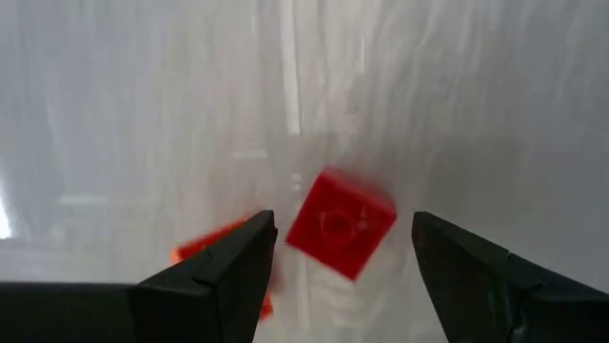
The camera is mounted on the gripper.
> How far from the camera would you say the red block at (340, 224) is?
That's 11.8 cm.
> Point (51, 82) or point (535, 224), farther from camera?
I think point (51, 82).
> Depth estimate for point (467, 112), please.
I'd estimate 11.6 cm.
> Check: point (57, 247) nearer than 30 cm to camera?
Yep
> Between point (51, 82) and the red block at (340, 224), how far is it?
roughly 16.0 cm
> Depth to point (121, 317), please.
That's 3.7 cm.
